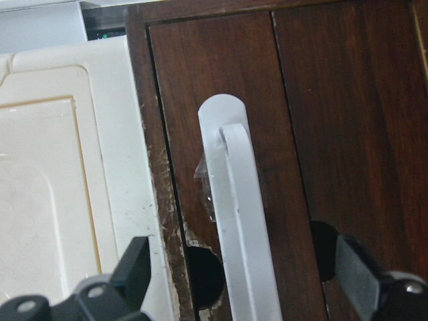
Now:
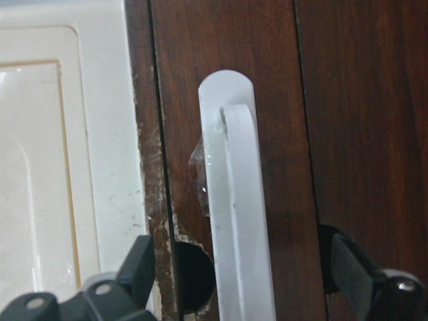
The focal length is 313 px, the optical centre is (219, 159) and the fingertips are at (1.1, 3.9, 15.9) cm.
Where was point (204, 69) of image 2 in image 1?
[201, 95]
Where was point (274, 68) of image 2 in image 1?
[262, 89]
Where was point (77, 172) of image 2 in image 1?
[96, 192]
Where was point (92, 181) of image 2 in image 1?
[109, 199]
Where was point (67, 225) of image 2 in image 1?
[89, 240]
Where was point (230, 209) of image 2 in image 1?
[234, 214]
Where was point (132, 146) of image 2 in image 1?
[143, 165]
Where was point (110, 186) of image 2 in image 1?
[126, 203]
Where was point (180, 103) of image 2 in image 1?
[183, 125]
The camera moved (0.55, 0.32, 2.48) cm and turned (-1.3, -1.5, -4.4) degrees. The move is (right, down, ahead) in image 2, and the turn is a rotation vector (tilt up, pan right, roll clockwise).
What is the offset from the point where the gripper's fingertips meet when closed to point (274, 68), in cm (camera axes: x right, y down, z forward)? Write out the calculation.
Same point in image 1: (262, 89)
Lens distortion: small
Corrected for the turn = (262, 89) rotated by (1.3, 1.5, 4.4) degrees = (276, 85)
Shift in y = 85 − 68 = 17 px
Pixels from centre = 85 − 159 = -74 px
Depth = (focal length × move down − pixels from centre × move ahead) / shift = (313 × 0.32 − (-74) × 2.48) / 17 = (100.16 − (-183.52)) / 17 = 283.68 / 17 = 16.7 cm
Right of the camera = (x − centre x) × depth / focal length = (274 − 219) × 16.7 / 313 = 2.9 cm
Down from the camera = (y − centre y) × depth / focal length = (68 − 159) × 16.7 / 313 = -4.9 cm
From the fingertips = (right, down, depth) − fingertips = (2.9, -4.9, 16.7) − (1.1, 3.9, 15.9) = (1.8, -8.8, 0.8) cm
Between the fingers? no
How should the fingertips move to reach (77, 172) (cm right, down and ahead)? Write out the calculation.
Same point in image 1: (96, 192)
Lens distortion: small
Corrected for the turn = (96, 192) rotated by (1.3, 1.5, 4.4) degrees = (104, 175)
Shift in x = 104 − 77 = 27 px
Pixels from centre = 104 − 219 = -115 px
Depth = (focal length × move right − pixels from centre × move ahead) / shift = (313 × 0.55 − (-115) × 2.48) / 27 = (172.15 − (-285.2)) / 27 = 457.35 / 27 = 16.9 cm
Right of the camera = (x − centre x) × depth / focal length = (77 − 219) × 16.9 / 313 = -7.7 cm
Down from the camera = (y − centre y) × depth / focal length = (172 − 159) × 16.9 / 313 = 0.7 cm
From the fingertips = (right, down, depth) − fingertips = (-7.7, 0.7, 16.9) − (1.1, 3.9, 15.9) = (-8.8, -3.2, 1.0) cm
Between the fingers? no
